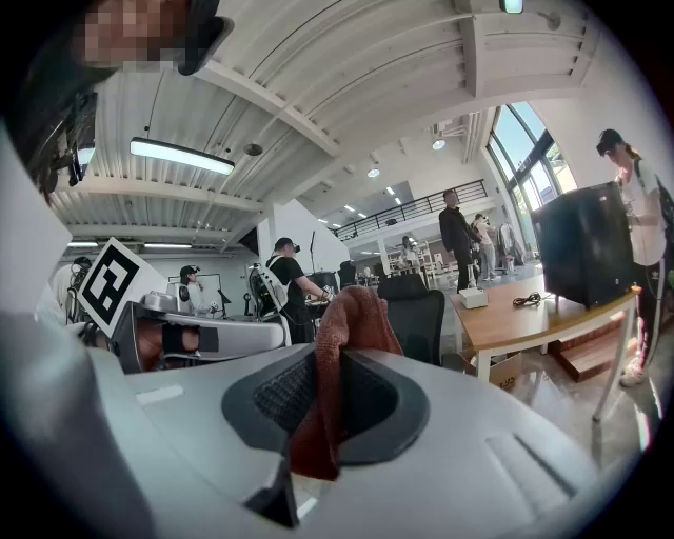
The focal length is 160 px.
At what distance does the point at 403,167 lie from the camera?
5539 millimetres

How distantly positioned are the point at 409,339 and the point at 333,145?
2256 mm

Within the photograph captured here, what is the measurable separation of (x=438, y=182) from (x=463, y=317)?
6805mm

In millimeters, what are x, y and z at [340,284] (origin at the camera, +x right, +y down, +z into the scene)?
(144, 417, 3328)

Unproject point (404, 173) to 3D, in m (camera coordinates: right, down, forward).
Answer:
(2.861, -3.699, 5.589)

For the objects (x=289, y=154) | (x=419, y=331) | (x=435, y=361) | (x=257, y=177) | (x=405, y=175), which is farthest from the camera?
(x=405, y=175)

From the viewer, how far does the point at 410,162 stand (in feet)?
17.61

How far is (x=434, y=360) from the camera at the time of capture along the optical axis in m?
0.72

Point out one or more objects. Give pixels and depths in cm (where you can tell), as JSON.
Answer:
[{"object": "wooden table", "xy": [527, 311]}, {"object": "reddish-brown cloth", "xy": [353, 315], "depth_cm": 10.2}, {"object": "dark box", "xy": [585, 247]}]

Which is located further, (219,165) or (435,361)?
(219,165)

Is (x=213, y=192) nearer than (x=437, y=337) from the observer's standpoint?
No

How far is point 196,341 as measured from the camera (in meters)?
0.09

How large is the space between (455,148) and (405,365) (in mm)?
8090

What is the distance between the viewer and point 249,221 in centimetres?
320.3

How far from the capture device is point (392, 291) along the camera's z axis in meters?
1.09

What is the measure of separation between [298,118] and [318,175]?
36.47 inches

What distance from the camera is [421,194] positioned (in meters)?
5.79

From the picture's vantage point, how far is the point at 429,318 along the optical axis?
2.840 ft
